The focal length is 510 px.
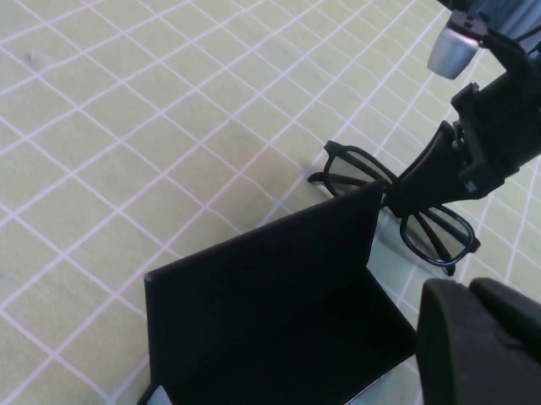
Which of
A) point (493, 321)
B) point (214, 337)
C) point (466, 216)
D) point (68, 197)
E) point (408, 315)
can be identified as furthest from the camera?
point (466, 216)

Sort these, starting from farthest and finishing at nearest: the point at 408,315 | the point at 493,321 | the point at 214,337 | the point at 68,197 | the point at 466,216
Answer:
1. the point at 466,216
2. the point at 408,315
3. the point at 68,197
4. the point at 214,337
5. the point at 493,321

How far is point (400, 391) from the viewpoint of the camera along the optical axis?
33.3cm

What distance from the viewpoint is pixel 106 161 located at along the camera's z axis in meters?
0.351

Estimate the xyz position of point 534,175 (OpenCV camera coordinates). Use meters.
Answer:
(0.291, -0.037, 0.561)

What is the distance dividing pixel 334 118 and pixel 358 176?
0.260 ft

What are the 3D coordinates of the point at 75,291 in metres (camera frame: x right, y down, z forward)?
(-0.110, 0.047, 0.294)

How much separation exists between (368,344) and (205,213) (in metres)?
0.142

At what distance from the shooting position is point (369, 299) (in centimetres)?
35.6

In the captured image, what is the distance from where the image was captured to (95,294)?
29.7 centimetres

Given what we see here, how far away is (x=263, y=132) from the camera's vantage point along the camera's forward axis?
42.9 centimetres

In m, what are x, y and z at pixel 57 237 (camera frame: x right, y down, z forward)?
(-0.126, 0.017, 0.307)

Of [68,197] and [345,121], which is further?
[345,121]

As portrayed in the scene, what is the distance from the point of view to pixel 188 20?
0.477 metres

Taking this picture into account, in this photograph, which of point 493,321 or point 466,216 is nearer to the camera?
point 493,321

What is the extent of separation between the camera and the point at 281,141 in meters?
0.431

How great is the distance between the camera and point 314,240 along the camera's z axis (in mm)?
301

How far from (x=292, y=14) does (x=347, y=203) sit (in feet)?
1.076

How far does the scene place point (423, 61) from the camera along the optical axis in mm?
613

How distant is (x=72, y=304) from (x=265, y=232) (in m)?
0.118

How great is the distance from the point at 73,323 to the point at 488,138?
273 mm

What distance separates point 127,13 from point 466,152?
0.307 meters

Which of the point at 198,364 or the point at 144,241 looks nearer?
the point at 198,364
